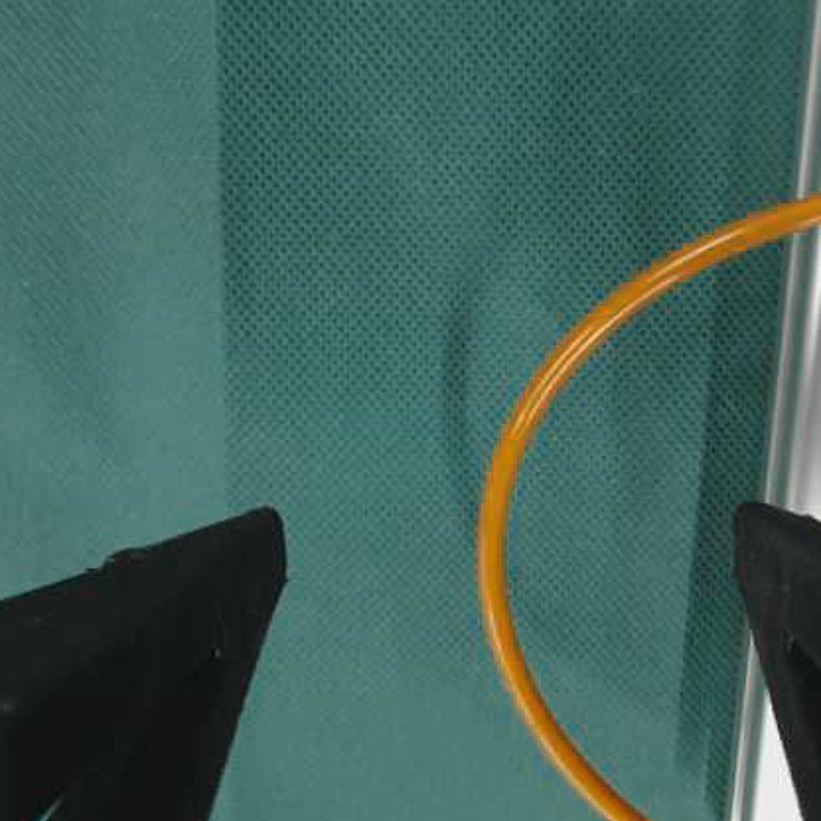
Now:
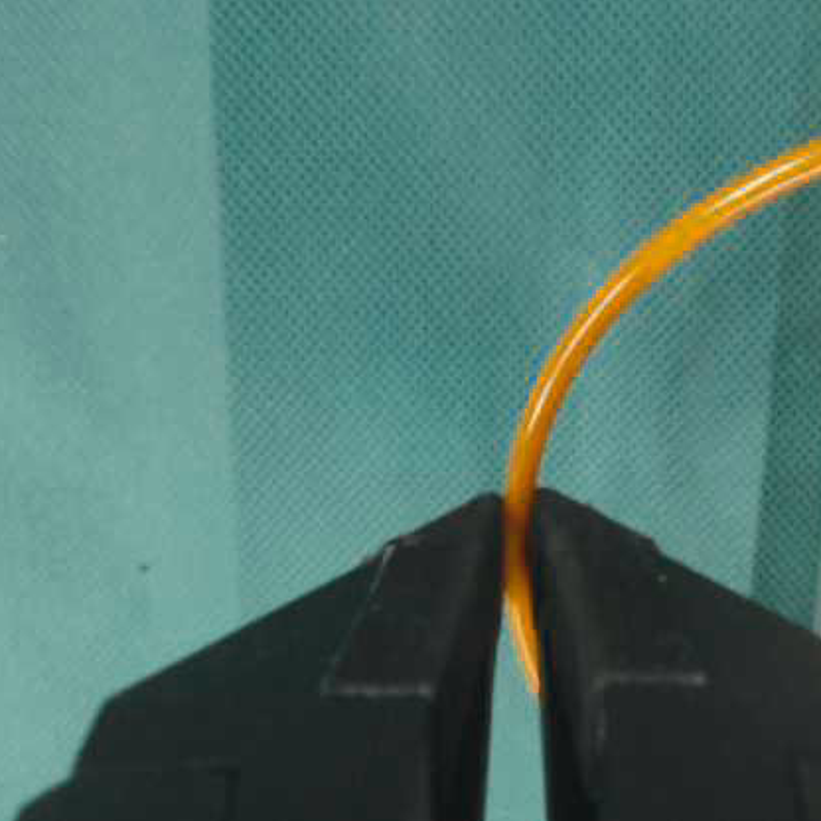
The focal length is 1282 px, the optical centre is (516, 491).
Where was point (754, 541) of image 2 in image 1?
[691, 563]
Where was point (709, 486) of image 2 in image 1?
[651, 513]
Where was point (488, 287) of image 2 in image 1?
[458, 334]
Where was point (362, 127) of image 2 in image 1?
[349, 193]
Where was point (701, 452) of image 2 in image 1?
[644, 483]
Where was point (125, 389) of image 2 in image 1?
[131, 420]
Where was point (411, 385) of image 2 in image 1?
[388, 420]
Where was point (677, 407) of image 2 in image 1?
[624, 443]
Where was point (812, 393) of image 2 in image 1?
[741, 432]
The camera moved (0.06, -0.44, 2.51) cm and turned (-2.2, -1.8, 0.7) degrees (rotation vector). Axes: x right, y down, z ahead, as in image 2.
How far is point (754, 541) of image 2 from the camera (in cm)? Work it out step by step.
Same point in image 1: (691, 563)
Lens distortion: small
Corrected for the turn = (691, 563) rotated by (2.2, 1.8, -0.7) degrees = (733, 512)
Shift in y = 512 − 541 = -29 px
Pixels from centre = 512 − 491 = 21 px
Depth = (focal length × move down − pixels from centre × move ahead) / shift = (1282 × (-0.44) − 21 × 2.51) / (-29) = (-564.08 − 52.71) / (-29) = -616.79 / (-29) = 21.3 cm
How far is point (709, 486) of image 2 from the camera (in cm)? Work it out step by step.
Same point in image 1: (651, 513)
Lens distortion: small
Corrected for the turn = (651, 513) rotated by (2.2, 1.8, -0.7) degrees = (692, 462)
Shift in y = 462 − 486 = -24 px
Pixels from centre = 462 − 491 = -29 px
Depth = (focal length × move down − pixels from centre × move ahead) / shift = (1282 × (-0.44) − (-29) × 2.51) / (-24) = (-564.08 − (-72.79)) / (-24) = -491.29 / (-24) = 20.5 cm
